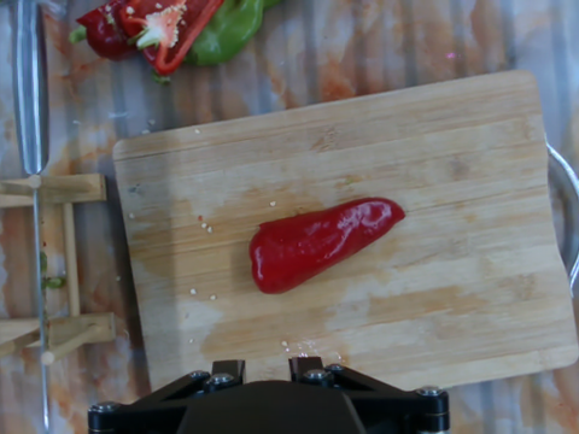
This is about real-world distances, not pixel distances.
The distance of the spot at (469, 317) from the spot at (556, 349) is about seven centimetres.
The range from the camera to the spot at (556, 349) is forty-four centimetres.
As far as I can tell, the spot at (3, 268) is forty-five centimetres from the camera.
The distance from the spot at (386, 311) to the spot at (3, 268) is thirty-two centimetres.
The spot at (168, 174) and the spot at (367, 74) are eighteen centimetres apart.
The spot at (549, 393) lies at roughly forty-five centimetres from the camera.
In this image, the depth of the spot at (469, 317) is roughly forty-three centimetres.
The spot at (367, 74) has a depth from the camera of forty-five centimetres.
